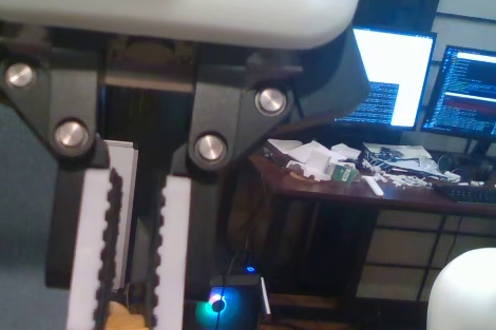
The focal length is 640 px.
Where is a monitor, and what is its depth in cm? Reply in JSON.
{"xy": [396, 58], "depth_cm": 204.4}
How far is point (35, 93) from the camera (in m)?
0.148
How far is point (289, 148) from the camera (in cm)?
193.9
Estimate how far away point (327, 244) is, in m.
2.449
